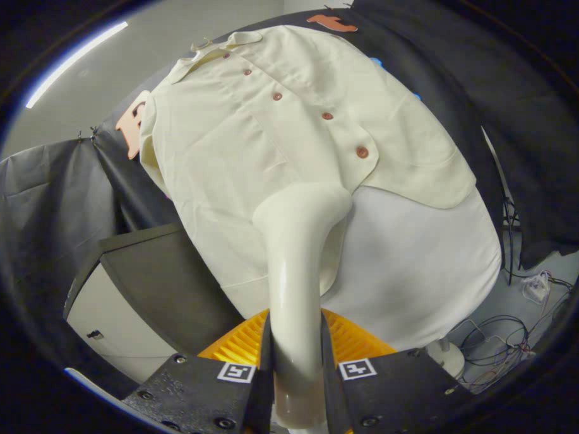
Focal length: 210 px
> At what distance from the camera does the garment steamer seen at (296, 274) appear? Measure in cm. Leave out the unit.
12.3
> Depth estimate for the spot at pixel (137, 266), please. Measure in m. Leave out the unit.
0.175
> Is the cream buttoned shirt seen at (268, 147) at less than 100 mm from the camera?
No.
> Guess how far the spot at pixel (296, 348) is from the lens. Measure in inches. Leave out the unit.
3.7
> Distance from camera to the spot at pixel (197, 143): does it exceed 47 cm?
No.
